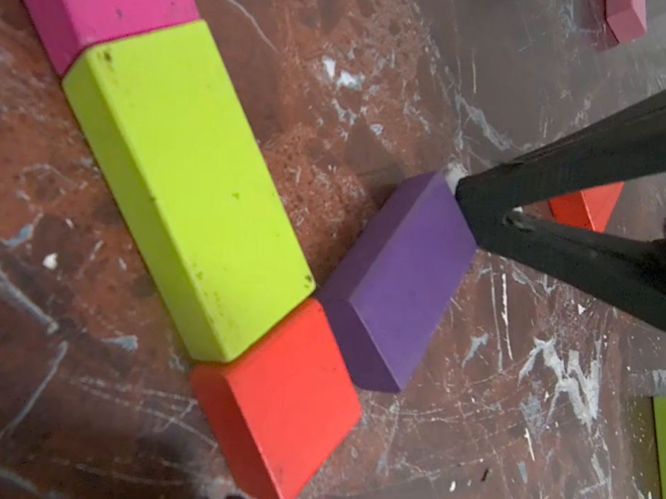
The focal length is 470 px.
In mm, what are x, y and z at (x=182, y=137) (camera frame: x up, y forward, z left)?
(20, 86, 29)

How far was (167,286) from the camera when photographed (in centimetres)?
9.0

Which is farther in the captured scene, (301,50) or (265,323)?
(301,50)

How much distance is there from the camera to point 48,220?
78 millimetres

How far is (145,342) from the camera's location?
9.0cm

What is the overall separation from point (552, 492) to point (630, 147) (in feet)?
0.46

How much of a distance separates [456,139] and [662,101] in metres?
0.06

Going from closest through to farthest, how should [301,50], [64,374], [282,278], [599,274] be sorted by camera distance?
[64,374], [282,278], [301,50], [599,274]

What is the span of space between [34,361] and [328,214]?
0.09 meters

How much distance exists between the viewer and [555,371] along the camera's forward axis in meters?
0.24

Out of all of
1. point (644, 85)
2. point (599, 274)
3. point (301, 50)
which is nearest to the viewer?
point (301, 50)

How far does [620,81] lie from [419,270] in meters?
0.32

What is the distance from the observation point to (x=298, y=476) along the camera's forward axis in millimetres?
98

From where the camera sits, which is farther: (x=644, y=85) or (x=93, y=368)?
(x=644, y=85)

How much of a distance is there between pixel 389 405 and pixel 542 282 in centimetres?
12.4

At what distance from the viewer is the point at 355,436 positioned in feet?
0.44

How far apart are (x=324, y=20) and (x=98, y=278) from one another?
4.11 inches

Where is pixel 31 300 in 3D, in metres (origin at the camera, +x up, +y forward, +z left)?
(-0.009, 0.074, 0.054)

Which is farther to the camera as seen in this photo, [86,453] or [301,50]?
[301,50]

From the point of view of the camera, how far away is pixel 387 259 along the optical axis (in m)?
0.13

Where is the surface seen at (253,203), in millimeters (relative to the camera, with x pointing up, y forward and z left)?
(9, 98, 17)

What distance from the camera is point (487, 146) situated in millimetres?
219

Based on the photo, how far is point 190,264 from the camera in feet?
0.28
